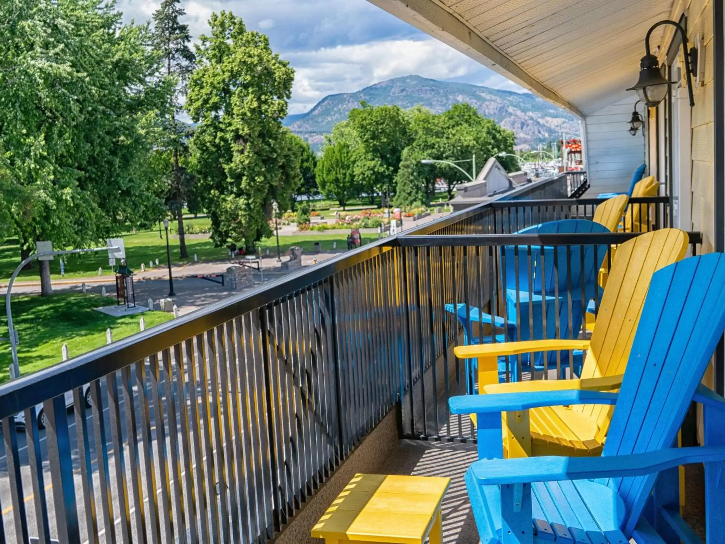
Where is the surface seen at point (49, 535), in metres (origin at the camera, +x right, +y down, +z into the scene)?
(-0.55, 0.46, 1.30)

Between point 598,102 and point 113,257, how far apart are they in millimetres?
19475

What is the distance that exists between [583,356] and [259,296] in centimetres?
197

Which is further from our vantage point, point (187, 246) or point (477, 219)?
point (187, 246)

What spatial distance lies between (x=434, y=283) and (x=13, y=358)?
2596cm

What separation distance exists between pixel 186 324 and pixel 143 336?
0.17 metres

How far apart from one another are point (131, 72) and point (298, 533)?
114 ft

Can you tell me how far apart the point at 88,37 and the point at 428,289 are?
109ft

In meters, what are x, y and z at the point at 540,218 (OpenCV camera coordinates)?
(1.67, -0.50, 6.96)

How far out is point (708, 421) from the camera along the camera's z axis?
5.72ft

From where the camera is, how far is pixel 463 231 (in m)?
5.17

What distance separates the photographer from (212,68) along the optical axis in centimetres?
4657

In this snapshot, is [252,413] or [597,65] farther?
[597,65]

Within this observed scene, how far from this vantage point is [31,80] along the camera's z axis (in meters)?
29.1

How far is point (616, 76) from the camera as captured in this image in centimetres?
1037

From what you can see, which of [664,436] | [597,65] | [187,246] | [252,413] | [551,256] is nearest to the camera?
[664,436]

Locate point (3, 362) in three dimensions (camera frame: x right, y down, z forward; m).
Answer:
(-14.10, 3.55, 29.09)

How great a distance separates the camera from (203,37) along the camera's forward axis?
47850mm

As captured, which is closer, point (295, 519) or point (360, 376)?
point (295, 519)

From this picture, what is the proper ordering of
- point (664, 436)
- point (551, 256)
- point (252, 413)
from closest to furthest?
1. point (664, 436)
2. point (252, 413)
3. point (551, 256)

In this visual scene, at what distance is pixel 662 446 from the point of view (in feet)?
5.81

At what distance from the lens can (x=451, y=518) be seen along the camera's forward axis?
2.84 meters

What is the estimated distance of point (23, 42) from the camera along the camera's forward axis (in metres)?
30.0
